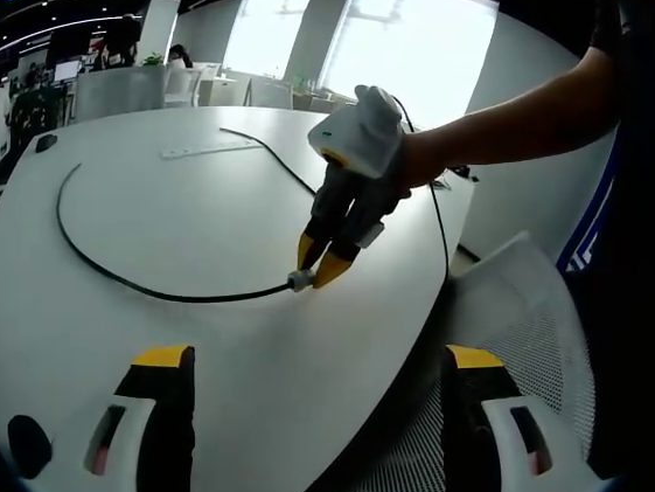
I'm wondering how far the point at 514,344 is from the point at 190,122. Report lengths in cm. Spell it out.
one hundred one centimetres
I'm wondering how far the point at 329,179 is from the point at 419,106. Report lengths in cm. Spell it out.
two hundred forty-eight centimetres
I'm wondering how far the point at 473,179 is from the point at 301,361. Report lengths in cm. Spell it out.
one hundred ninety-two centimetres
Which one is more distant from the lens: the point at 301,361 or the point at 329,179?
the point at 329,179
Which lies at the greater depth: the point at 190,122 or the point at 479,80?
the point at 479,80
